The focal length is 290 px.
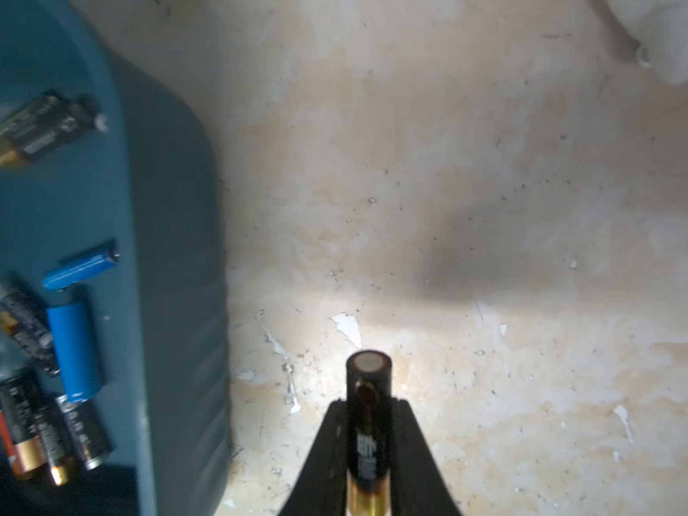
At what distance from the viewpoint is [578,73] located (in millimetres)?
125

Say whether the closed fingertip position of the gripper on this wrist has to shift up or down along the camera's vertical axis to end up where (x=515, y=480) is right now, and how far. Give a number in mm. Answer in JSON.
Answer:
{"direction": "down", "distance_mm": 60}

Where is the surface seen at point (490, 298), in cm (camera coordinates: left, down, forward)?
(-7.3, 1.8, 14.1)

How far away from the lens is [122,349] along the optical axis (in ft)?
0.555

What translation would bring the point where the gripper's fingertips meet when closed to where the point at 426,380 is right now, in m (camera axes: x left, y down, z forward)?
(-0.035, 0.010, 0.055)

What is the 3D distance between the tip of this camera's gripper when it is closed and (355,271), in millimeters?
69

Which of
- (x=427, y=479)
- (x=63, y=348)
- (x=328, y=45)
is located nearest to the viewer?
(x=427, y=479)

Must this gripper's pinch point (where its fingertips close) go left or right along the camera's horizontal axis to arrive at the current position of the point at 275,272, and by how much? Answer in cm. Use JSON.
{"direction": "left", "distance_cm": 4.4}

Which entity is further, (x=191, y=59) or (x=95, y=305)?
(x=95, y=305)

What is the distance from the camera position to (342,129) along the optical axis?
0.141m

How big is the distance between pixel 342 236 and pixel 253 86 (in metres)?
0.082

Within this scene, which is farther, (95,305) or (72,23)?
(95,305)

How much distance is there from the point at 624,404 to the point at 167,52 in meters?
0.281

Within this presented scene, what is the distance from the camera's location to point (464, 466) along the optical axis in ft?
0.503

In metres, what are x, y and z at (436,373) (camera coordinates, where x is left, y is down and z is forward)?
(-0.048, 0.056, 0.149)

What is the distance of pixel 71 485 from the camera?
17.6cm

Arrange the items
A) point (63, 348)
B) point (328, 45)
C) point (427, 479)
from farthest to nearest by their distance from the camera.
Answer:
1. point (63, 348)
2. point (328, 45)
3. point (427, 479)

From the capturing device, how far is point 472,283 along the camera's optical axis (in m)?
0.142

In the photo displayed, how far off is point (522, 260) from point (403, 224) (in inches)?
2.33

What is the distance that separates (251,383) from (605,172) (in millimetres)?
203

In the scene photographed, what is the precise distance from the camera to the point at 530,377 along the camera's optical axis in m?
0.143

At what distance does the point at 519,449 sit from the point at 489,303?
7.5 cm

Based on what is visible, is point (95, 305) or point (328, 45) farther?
point (95, 305)

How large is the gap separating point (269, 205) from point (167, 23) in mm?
97

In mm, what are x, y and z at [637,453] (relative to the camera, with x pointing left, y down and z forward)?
(-148, 92, 141)

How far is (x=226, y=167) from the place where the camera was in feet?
0.494

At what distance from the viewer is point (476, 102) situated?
0.132 m
